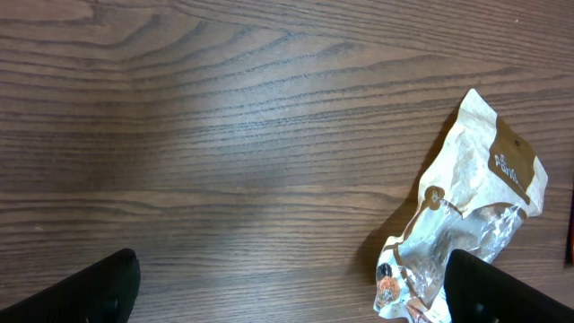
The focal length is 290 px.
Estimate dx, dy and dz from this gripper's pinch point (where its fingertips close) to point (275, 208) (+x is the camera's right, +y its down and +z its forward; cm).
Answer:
(-0.9, 0.4, 14.1)

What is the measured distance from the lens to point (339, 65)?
235mm

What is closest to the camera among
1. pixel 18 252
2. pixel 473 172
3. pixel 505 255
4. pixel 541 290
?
pixel 18 252

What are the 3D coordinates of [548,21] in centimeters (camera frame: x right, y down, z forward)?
(26.2, -14.1, 29.0)

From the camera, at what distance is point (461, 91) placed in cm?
27.2

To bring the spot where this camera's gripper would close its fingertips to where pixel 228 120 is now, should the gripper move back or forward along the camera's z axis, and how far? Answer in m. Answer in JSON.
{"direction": "forward", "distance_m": 0.122}

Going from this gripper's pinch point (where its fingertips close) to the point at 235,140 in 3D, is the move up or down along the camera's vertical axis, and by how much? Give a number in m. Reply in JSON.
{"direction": "up", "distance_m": 0.050}

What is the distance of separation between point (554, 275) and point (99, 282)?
0.47m

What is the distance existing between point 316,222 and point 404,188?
0.09m

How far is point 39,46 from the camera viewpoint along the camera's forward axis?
0.588 ft

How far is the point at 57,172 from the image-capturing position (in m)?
0.19

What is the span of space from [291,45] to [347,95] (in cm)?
6.1

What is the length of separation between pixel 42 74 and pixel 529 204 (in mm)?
418

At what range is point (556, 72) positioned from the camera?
0.992 ft

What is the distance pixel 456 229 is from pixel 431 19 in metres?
0.19

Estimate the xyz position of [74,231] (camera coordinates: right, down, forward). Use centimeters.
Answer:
(-14.6, 4.7, 19.8)

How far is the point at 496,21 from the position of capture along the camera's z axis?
10.74 inches

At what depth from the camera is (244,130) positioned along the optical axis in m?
0.22

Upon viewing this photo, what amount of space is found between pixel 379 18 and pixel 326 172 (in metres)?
0.14

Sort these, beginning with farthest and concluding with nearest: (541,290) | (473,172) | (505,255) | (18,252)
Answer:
(541,290)
(505,255)
(473,172)
(18,252)

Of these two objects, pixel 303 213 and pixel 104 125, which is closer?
pixel 104 125

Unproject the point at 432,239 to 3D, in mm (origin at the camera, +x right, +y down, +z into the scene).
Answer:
(132, 70, 263)

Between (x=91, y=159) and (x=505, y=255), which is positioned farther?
(x=505, y=255)

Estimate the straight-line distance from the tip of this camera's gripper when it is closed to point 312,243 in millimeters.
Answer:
160

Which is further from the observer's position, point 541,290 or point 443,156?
point 541,290

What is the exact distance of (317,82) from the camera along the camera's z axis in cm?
23.2

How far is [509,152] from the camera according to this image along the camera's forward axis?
28.0cm
